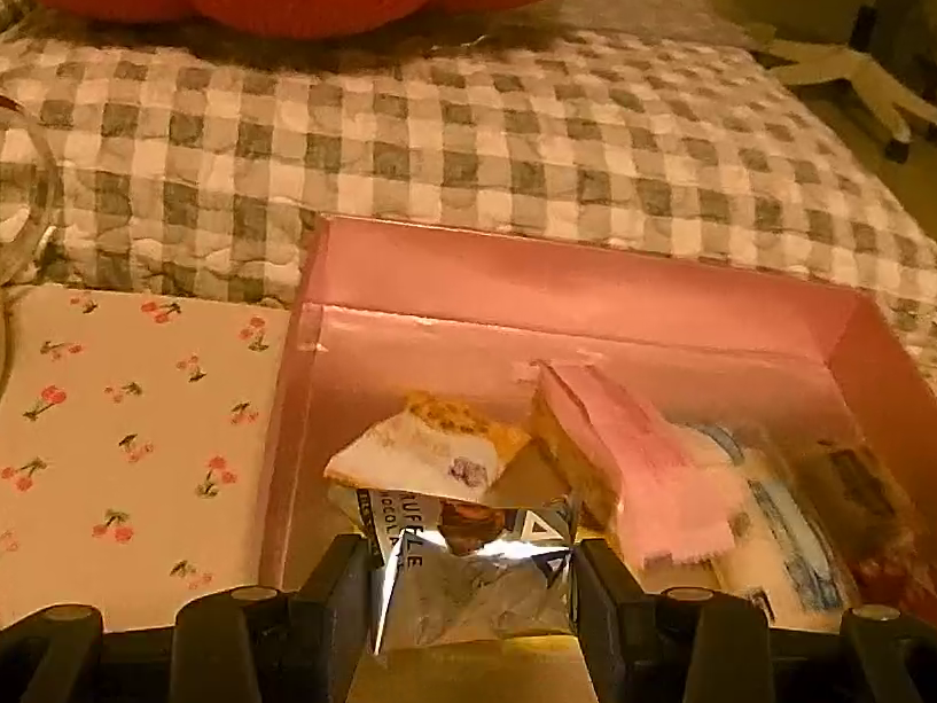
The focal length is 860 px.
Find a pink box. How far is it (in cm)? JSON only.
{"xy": [397, 307], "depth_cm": 36.5}
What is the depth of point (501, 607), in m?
0.144
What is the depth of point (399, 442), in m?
0.275
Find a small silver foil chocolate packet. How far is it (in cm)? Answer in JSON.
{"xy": [461, 571], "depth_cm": 14.3}
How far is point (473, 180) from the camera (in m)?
0.373
